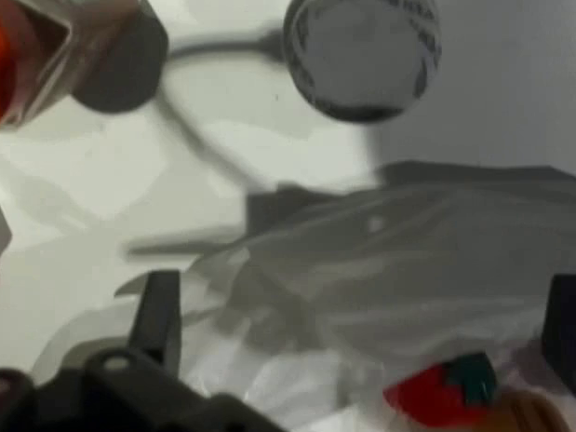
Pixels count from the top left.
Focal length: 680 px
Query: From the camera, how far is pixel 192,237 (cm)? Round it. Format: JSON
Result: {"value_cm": 30}
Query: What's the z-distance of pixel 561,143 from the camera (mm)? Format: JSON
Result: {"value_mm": 272}
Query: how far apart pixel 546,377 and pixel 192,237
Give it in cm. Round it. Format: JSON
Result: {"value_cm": 17}
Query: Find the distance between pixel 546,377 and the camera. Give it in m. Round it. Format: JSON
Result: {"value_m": 0.32}
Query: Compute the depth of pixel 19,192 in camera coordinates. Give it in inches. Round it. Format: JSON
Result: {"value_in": 12}
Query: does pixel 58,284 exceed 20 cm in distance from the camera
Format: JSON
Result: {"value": true}
